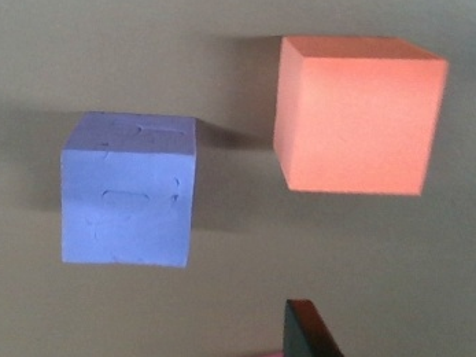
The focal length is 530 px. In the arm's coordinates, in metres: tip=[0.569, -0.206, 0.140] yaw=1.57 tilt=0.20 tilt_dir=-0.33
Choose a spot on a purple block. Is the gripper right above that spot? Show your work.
Purple block: pixel (125, 162)
Spot straight below the gripper: (151, 206)
Gap right in the image ≈ -0.011 m
Gap up in the image ≈ 0.022 m
Image right, in the arm's axes = (cos(yaw), sin(yaw)) = (cos(1.57), sin(1.57)) = (0.001, 1.000)
Image up, in the arm's axes = (-sin(yaw), cos(yaw)) = (-1.000, 0.001)
Move = gap right × image right + gap up × image up = -0.011 × (0.001, 1.000) + 0.022 × (-1.000, 0.001) = (-0.022, -0.011) m
Goal = tip + move = (0.569, -0.206) + (-0.022, -0.011) = (0.547, -0.217) m
Length of the move = √((-0.022)² + (-0.011)²) = 0.025 m
Lined up (within 0.02 m)? 0.025 ≥ 0.02, so no
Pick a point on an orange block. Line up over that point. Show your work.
Orange block: pixel (357, 98)
Spot straight below the gripper: (151, 206)
Gap right in the image ≈ 0.090 m
Gap up in the image ≈ 0.051 m
Image right, in the arm's axes = (cos(yaw), sin(yaw)) = (cos(1.57), sin(1.57)) = (0.001, 1.000)
Image up, in the arm's axes = (-sin(yaw), cos(yaw)) = (-1.000, 0.001)
Move = gap right × image right + gap up × image up = 0.090 × (0.001, 1.000) + 0.051 × (-1.000, 0.001) = (-0.051, 0.090) m
Goal = tip + move = (0.569, -0.206) + (-0.051, 0.090) = (0.518, -0.116) m
Length of the move = √((-0.051)² + 0.090²) = 0.103 m
Lined up already (within 0.02 m)? 0.103 ≥ 0.02, so no
